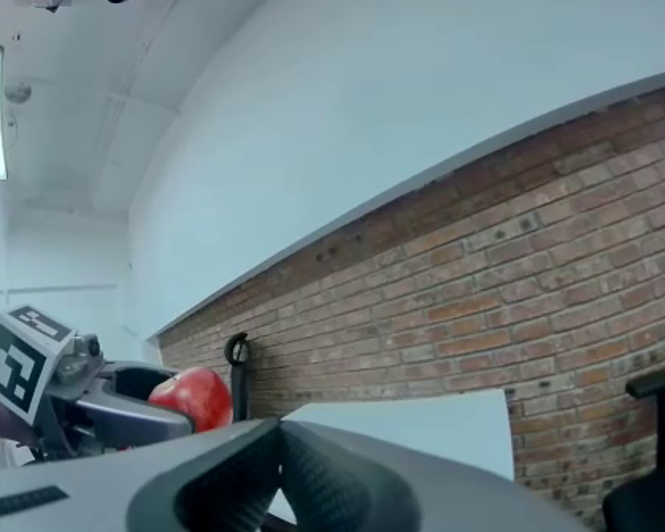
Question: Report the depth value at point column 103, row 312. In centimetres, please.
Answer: Measured from the camera, point column 103, row 312 is 175 cm away.

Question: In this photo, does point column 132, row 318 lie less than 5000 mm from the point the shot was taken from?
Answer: Yep.

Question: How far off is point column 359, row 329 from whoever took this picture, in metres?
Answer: Point column 359, row 329 lies at roughly 0.88 m from the camera.

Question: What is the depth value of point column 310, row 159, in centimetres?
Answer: Point column 310, row 159 sits 87 cm from the camera.

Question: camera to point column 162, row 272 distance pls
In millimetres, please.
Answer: From the lens, point column 162, row 272 is about 1571 mm away.

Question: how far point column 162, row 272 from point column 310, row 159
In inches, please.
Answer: The actual distance between point column 162, row 272 and point column 310, row 159 is close to 58 in.

